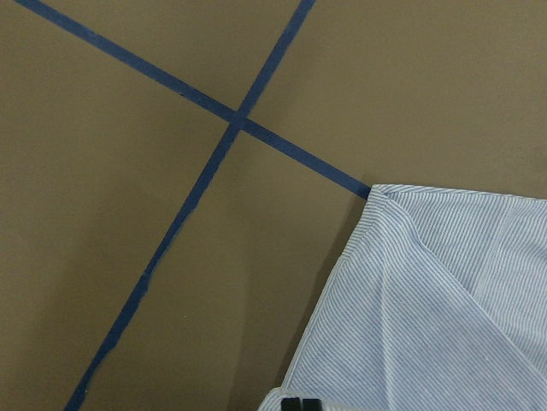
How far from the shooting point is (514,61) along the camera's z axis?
0.310 meters

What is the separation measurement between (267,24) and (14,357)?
319 millimetres

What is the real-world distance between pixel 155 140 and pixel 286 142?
10.2cm

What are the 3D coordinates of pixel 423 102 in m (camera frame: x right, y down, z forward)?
(0.116, -0.082, 0.308)

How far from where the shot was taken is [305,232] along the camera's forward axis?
30.4cm

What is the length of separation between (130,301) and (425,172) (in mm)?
245

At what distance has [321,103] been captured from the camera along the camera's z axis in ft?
1.012

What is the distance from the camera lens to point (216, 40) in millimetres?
311

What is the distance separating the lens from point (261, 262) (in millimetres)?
303

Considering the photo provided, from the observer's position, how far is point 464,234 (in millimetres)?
304

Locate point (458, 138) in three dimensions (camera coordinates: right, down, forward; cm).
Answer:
(14.3, -5.4, 30.7)

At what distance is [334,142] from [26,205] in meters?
0.241

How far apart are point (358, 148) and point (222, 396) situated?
21.3 cm

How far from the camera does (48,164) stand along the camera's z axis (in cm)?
30.5

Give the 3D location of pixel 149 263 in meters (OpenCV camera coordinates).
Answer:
(-0.094, 0.042, 0.303)

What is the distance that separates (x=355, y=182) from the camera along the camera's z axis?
0.306 meters

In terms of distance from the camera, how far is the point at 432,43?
0.310 m
